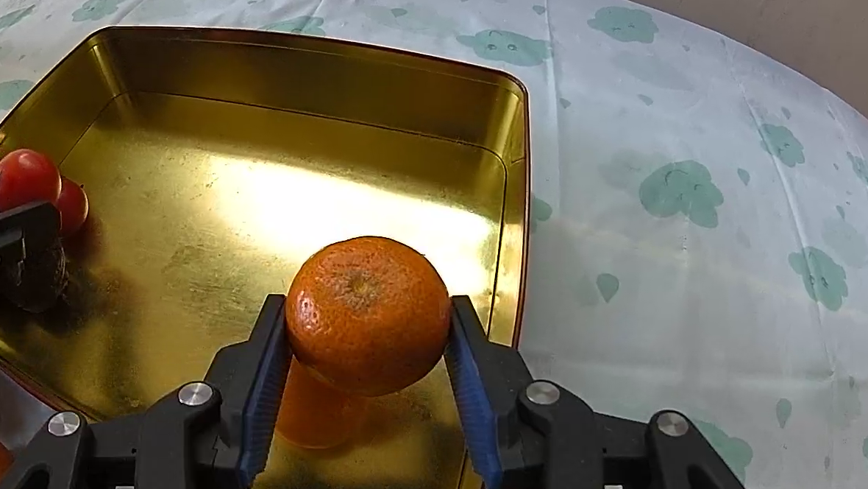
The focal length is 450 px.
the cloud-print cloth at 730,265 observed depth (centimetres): 17.6
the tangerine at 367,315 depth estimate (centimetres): 9.8
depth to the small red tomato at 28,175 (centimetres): 14.3
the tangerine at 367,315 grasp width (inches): 1.5
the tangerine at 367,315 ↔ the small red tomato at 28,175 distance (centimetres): 14.5
